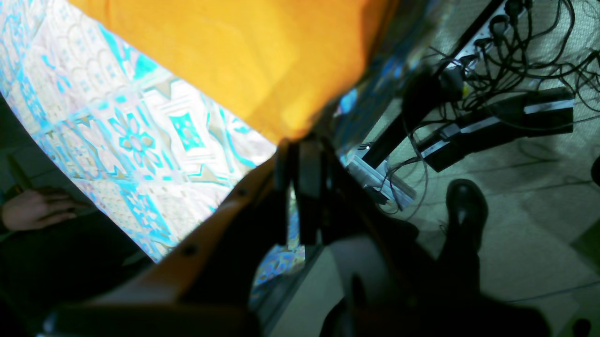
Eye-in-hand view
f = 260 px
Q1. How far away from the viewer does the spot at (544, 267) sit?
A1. Approximately 84.1 cm

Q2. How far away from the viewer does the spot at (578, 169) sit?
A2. Approximately 68.8 cm

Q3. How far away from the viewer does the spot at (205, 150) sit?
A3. Approximately 19.1 cm

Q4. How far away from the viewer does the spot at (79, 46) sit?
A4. Approximately 21.9 cm

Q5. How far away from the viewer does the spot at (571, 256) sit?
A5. Approximately 79.2 cm

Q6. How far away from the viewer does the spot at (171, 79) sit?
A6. Approximately 17.4 cm

